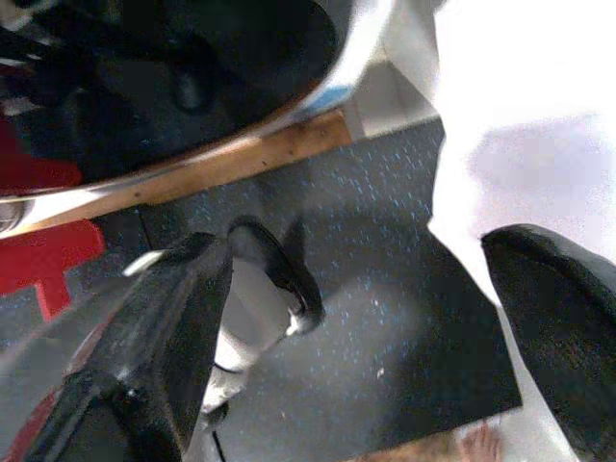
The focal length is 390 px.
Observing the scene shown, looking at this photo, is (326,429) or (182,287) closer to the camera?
(182,287)

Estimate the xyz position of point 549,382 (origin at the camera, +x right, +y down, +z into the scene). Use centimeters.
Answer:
(4.9, 3.2, 7.9)

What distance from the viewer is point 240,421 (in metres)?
0.623

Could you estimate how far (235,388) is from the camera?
0.230m

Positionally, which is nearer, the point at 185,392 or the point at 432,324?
the point at 185,392

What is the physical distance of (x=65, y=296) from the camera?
23.06 inches

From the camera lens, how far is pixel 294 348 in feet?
1.999

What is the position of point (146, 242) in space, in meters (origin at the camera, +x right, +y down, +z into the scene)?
(-0.254, 0.024, 0.613)

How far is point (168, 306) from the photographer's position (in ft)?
0.209

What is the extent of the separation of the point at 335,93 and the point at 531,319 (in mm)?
531

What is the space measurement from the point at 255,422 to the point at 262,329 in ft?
1.383

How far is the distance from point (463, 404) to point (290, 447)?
283 mm

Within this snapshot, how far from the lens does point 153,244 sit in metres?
0.599

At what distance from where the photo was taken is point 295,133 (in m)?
0.649

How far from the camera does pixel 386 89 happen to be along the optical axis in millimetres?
695

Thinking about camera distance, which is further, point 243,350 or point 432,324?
point 432,324

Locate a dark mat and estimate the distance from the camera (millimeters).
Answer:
(385, 289), 595 millimeters

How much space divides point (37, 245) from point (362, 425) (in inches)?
21.76
